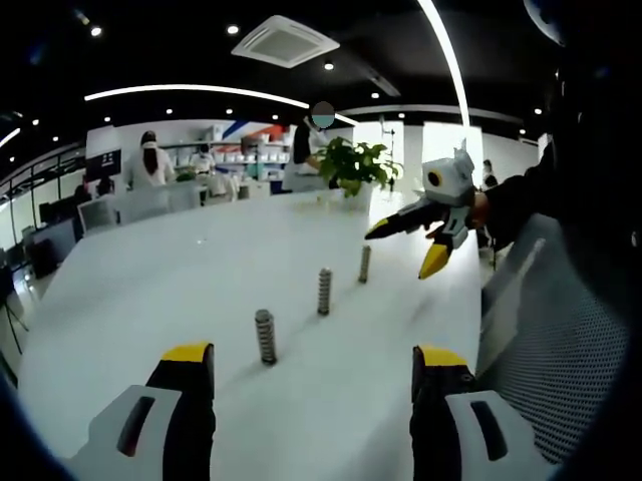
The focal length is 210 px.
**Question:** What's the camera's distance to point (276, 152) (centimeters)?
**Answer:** The distance between the lens and point (276, 152) is 451.8 centimeters.

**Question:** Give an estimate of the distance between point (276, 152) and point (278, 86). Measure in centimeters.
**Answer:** Point (276, 152) and point (278, 86) are 163.0 centimeters apart.

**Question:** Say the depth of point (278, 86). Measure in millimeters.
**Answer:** The camera sees point (278, 86) at a depth of 3176 millimeters.

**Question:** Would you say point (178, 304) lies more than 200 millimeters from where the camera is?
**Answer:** Yep

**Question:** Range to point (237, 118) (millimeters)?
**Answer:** Along the camera's viewing axis, point (237, 118) is 3919 millimeters out.

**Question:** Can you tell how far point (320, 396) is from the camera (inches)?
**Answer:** The distance from the camera to point (320, 396) is 5.6 inches.

